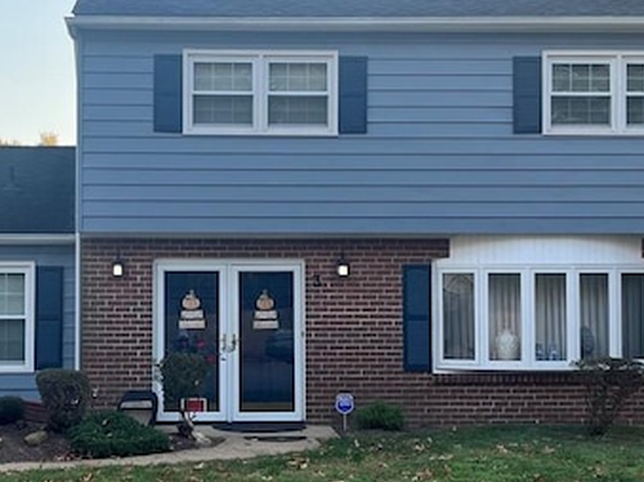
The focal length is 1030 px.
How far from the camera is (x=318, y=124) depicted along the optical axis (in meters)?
13.2

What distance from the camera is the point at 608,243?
13.6 m

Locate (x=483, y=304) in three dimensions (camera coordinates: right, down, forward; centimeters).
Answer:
(205, 82, 1338)

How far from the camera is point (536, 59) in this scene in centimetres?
1341

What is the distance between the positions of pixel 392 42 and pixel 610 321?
14.8ft

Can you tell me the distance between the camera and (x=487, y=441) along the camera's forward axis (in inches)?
459

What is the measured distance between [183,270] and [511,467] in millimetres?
5201

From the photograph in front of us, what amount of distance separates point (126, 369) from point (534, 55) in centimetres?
651

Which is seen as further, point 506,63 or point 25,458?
point 506,63

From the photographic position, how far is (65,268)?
13.6 m

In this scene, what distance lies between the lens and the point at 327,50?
1314 centimetres

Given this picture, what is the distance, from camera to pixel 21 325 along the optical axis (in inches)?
531

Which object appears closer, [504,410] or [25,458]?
[25,458]

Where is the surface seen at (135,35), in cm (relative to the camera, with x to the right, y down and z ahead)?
(-233, -258, 1285)

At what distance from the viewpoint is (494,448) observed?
11037mm

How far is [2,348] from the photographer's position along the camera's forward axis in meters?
13.4

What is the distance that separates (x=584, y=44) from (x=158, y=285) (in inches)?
244

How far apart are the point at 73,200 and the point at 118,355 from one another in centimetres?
287

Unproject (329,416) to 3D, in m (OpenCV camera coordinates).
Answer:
(0.09, 2.23, 13.08)

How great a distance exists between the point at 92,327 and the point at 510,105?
5983 millimetres

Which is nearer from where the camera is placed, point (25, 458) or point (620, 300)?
point (25, 458)
